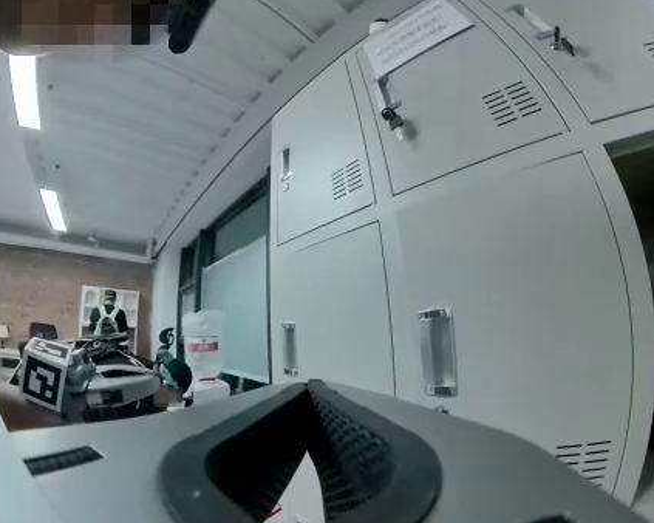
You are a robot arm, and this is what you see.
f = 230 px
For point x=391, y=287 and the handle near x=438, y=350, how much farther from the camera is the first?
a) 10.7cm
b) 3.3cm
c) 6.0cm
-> c
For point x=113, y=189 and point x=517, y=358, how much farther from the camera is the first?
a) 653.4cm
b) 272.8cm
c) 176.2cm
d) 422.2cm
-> c
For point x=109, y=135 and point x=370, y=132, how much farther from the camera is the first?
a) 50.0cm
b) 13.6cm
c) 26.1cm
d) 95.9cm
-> d
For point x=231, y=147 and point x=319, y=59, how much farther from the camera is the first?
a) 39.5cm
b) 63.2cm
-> b
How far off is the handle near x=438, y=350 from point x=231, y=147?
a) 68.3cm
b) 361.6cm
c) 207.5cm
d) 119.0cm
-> c
